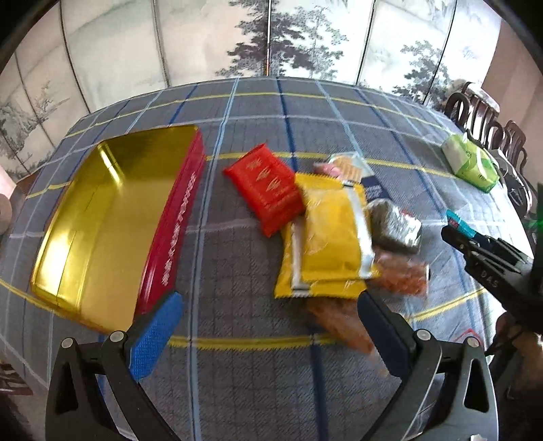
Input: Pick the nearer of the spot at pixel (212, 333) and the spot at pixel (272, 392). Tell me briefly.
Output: I'd say the spot at pixel (272, 392).
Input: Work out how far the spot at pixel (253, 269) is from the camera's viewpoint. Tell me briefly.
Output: Close to 18.2 centimetres.
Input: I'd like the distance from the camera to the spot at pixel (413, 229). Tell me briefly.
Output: Close to 16.8 centimetres.
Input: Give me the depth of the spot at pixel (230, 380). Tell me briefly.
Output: Around 13.1 centimetres.
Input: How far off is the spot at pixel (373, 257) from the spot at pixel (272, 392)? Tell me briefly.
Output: Around 13.5 centimetres, point to point.
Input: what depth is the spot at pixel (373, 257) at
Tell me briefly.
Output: The spot at pixel (373, 257) sits about 15.5 centimetres away.
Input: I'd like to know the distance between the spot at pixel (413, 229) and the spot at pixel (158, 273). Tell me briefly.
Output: ~22.8 centimetres
